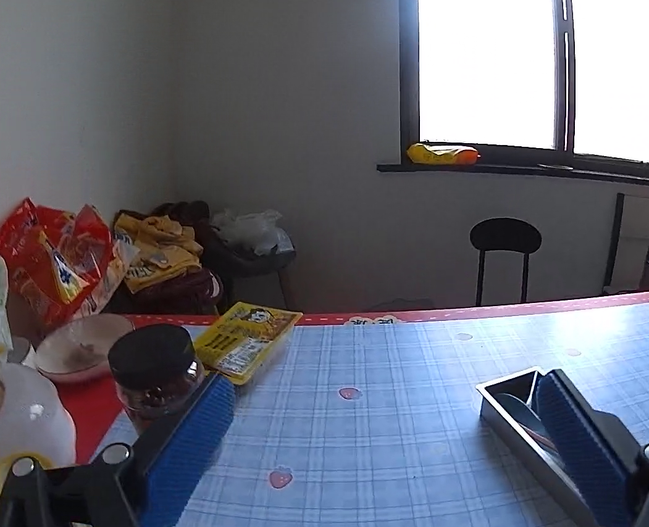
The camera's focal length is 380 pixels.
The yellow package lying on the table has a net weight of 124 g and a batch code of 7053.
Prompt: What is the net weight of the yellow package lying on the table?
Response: 124 g.

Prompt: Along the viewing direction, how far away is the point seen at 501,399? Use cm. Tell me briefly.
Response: Looks like 39.1cm.

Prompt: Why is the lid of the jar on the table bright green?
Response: The lid of the jar is not green; it is black.

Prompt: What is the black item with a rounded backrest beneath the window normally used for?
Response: Sitting on.

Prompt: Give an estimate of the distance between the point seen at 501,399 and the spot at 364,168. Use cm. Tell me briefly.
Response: Close to 103.1cm.

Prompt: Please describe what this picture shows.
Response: The picture shows a table with a blue checked covering that holds a jar, a bowl, a yellow package and an open box, with two gripper fingers in the foreground and a chair and a bright window behind.

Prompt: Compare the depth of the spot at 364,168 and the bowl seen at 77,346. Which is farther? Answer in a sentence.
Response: That's the spot at 364,168.

